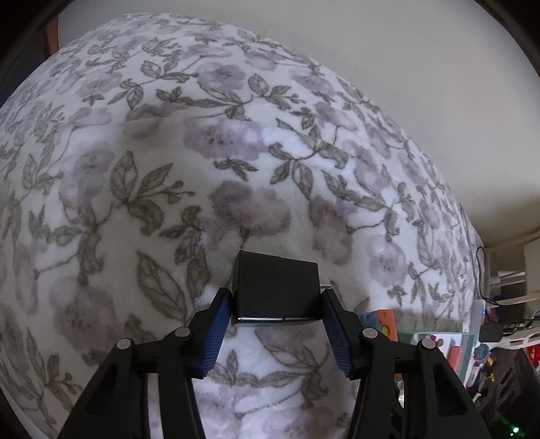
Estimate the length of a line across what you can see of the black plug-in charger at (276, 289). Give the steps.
Physical size ≈ 3.7 cm
Opposite edges: (276, 324), (277, 256)
Size in the image = √((277 - 276)² + (324 - 256)²) = 68 px
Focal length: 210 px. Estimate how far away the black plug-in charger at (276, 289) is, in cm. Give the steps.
Depth = focal length × physical size / size in the image = 210 × 3.7 / 68 = 11.4 cm
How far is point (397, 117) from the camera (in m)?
0.296
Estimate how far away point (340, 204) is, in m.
0.195
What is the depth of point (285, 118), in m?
0.201
